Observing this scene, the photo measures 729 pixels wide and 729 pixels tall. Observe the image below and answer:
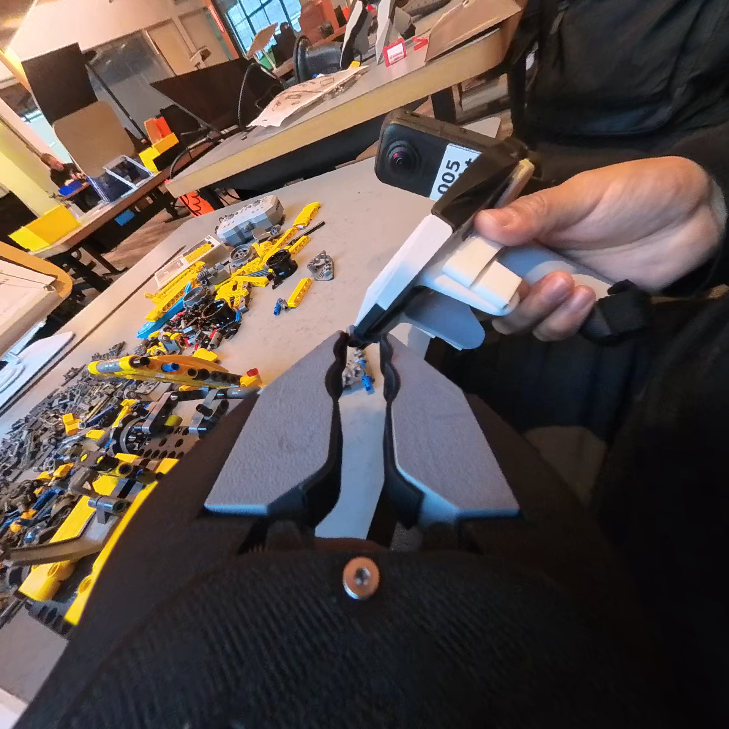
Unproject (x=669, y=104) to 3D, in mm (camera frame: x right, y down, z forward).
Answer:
(566, -483, 569)

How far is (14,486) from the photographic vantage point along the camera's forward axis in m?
0.279

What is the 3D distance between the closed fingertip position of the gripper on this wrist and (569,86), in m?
0.865

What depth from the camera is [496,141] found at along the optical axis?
20.1cm

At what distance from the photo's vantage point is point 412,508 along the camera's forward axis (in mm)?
71

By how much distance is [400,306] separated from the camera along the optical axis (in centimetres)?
16.1

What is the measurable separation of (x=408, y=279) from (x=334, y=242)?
257mm

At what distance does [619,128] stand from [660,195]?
0.740 meters

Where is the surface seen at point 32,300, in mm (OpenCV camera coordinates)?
(-507, -98, 467)

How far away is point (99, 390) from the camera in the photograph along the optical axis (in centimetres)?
32.1

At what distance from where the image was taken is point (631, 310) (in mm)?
159

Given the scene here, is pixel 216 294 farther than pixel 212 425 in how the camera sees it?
Yes

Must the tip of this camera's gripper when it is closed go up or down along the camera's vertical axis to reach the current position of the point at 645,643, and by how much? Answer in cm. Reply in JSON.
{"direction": "down", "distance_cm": 5.7}

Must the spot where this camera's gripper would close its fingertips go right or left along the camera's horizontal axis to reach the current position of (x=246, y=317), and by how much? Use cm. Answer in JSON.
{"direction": "left", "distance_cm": 12.7}

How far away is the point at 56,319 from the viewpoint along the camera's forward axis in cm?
164.1

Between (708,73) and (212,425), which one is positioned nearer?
(212,425)

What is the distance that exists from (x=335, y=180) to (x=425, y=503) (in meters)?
0.565

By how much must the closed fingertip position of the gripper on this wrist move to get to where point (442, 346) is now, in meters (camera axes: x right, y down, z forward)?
(0.057, 0.002, 0.068)

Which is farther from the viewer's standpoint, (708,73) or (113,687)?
(708,73)

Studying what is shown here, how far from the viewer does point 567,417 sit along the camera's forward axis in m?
0.221

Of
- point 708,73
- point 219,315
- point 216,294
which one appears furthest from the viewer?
point 708,73

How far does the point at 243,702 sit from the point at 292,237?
449mm

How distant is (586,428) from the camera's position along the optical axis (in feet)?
0.695

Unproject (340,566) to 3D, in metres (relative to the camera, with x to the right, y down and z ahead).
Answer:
(-0.004, 0.034, 0.051)

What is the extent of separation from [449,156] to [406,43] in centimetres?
57.6

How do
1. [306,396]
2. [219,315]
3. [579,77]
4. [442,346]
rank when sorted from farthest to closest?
1. [579,77]
2. [219,315]
3. [442,346]
4. [306,396]

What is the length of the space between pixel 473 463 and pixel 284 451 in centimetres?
4.6
